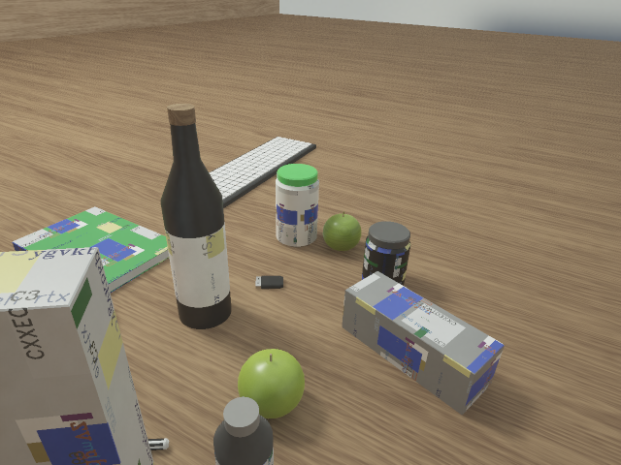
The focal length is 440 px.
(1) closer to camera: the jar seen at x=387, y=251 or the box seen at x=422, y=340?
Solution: the box
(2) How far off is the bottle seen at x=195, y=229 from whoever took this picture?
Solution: 536 millimetres
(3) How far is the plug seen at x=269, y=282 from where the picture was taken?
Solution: 700 millimetres
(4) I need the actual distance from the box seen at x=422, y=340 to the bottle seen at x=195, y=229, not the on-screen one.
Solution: 302 millimetres
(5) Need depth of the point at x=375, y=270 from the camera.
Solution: 679 millimetres
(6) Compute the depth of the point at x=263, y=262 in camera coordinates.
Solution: 764 millimetres
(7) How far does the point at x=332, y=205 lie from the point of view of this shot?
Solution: 955 millimetres
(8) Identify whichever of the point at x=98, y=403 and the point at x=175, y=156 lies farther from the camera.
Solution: the point at x=175, y=156
